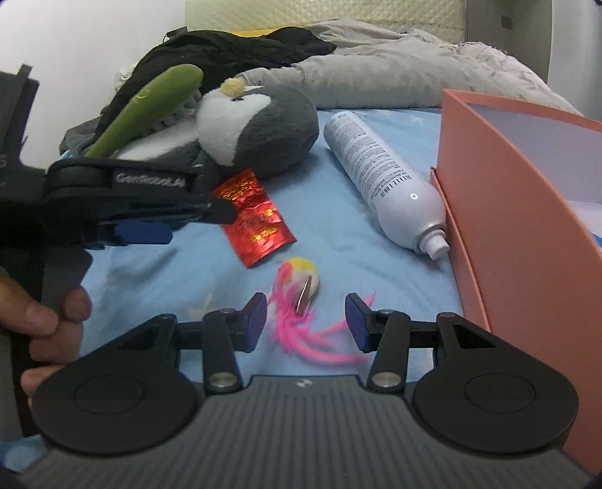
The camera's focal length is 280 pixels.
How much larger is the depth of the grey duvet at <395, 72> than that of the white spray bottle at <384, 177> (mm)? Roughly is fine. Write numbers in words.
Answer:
One hundred ninety-four millimetres
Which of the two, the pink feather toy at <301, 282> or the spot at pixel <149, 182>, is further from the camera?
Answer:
The pink feather toy at <301, 282>
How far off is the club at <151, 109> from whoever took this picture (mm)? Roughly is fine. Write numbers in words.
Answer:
Two hundred fifty-three millimetres
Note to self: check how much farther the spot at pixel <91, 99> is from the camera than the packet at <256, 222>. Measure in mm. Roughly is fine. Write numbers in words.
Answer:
Nine hundred twelve millimetres
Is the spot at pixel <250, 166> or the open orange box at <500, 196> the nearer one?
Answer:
The open orange box at <500, 196>
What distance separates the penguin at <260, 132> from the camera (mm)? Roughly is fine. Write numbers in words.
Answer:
Two hundred seventy-eight millimetres
